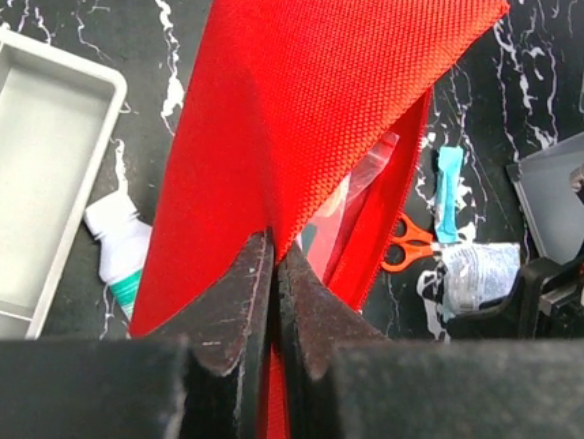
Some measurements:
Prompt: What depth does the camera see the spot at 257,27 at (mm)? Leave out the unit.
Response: 165

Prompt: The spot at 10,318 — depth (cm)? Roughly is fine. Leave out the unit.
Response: 31

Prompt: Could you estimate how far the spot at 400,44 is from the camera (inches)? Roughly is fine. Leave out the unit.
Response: 5

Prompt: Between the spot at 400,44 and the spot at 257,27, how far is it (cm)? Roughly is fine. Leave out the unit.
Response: 5

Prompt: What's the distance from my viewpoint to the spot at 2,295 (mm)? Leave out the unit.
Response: 310

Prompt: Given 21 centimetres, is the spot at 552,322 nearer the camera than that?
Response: no

